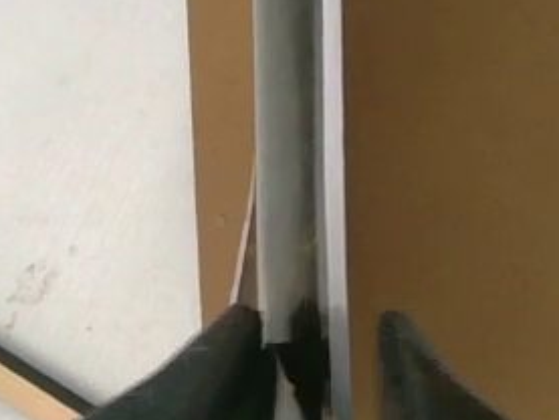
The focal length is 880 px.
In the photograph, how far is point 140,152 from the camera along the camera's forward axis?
0.433 m

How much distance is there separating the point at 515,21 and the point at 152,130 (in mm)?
180

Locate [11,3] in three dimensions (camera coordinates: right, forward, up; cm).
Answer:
(-13.8, 46.7, 10.7)

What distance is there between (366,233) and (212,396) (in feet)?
0.970

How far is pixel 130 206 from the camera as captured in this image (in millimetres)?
431

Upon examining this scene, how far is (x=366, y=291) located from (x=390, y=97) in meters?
0.088

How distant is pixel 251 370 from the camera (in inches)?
4.41

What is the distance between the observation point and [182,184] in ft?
1.393

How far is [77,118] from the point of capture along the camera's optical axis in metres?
0.446

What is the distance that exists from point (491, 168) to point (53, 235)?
216 millimetres

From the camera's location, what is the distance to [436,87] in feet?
1.281

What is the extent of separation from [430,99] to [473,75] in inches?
0.85

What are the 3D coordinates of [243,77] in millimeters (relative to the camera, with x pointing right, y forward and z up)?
(-16, 420, 63)

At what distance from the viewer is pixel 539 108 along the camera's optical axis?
375mm

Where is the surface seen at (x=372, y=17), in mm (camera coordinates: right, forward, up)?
(44, 404, 89)

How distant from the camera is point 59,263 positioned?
1.441 ft

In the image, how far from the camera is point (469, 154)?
38.2 cm
